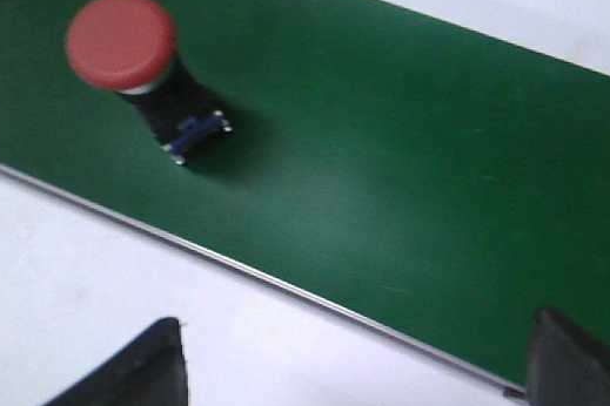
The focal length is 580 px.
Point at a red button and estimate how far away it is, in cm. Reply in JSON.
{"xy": [120, 34], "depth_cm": 19.8}
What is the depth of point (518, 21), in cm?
36.7
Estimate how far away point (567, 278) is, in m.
0.250
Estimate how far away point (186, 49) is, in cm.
28.7
